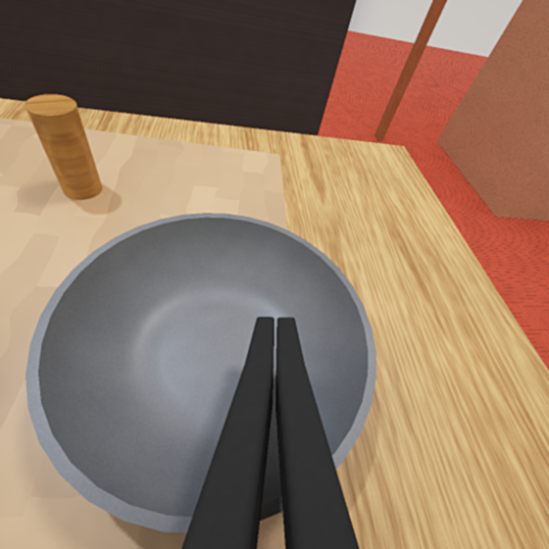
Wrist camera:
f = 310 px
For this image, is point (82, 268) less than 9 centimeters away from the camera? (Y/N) N
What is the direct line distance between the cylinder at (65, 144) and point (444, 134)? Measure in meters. 2.543 meters
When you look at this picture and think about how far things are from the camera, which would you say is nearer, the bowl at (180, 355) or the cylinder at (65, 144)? the bowl
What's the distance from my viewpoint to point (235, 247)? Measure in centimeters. 14.6 centimeters
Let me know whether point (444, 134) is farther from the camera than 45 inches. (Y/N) Y
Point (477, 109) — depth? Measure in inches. 73.8 inches
